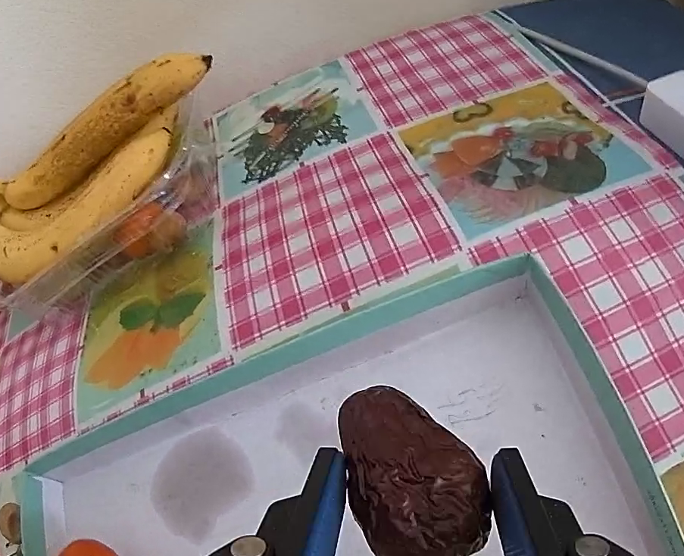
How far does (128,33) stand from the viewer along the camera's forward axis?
316mm

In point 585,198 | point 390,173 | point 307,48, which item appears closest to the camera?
point 585,198

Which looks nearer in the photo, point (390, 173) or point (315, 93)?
point (390, 173)

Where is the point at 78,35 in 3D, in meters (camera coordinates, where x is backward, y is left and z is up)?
(-0.301, 0.223, 0.205)

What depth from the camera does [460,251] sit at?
0.700 feet

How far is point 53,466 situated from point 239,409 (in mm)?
125

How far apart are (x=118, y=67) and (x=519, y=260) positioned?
13.90 inches

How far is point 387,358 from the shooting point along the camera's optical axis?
197 mm

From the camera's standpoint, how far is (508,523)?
0.08 meters

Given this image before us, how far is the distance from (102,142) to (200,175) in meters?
0.07

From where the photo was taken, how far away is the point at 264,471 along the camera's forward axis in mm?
188

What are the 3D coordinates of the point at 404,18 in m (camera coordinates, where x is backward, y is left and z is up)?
(-0.362, -0.046, 0.230)

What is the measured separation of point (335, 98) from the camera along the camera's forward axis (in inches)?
13.22

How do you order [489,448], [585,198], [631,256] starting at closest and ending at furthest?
1. [489,448]
2. [631,256]
3. [585,198]

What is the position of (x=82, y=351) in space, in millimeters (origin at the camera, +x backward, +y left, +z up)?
(-275, 176, -42)

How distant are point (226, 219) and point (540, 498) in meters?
0.26

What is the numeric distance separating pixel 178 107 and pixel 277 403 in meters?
0.21

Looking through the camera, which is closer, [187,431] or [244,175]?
[187,431]

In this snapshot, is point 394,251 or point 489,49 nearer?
point 394,251

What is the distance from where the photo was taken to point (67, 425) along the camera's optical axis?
0.805ft

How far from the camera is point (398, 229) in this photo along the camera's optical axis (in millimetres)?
232

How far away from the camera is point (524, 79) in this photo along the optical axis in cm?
28.7

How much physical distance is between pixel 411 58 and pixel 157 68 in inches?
7.49
